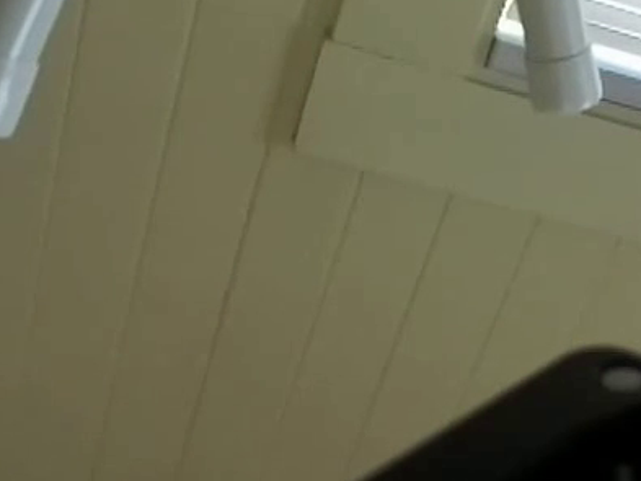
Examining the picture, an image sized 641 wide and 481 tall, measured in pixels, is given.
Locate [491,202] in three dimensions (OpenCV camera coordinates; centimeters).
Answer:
(16.4, -3.5, 115.3)

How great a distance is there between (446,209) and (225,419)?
372mm

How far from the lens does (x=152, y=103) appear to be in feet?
3.752

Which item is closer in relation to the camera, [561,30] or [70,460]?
[561,30]

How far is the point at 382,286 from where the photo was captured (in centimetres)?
123.9

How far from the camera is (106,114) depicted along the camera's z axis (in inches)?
45.59

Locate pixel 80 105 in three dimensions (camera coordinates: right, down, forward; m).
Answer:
(-0.212, -0.125, 1.154)

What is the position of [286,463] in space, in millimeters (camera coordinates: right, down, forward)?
(-33, 248, 1405)

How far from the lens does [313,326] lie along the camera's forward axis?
1281mm

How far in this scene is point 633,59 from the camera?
3.467 feet

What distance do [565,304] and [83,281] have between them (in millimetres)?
482

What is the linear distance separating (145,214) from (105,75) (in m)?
0.153

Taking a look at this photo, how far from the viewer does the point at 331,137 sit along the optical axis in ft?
3.722

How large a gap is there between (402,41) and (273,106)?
0.459 feet

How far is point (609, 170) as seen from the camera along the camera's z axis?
3.653 ft

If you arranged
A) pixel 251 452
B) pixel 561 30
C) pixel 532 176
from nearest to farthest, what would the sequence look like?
pixel 561 30 → pixel 532 176 → pixel 251 452

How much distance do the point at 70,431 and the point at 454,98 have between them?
23.51 inches

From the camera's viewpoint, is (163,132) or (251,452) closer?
(163,132)

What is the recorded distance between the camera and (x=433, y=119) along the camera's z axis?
1.107 m

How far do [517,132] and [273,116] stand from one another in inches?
8.88

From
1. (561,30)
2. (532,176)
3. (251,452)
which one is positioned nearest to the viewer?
(561,30)

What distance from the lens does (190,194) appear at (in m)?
1.200

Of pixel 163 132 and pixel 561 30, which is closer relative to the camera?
pixel 561 30
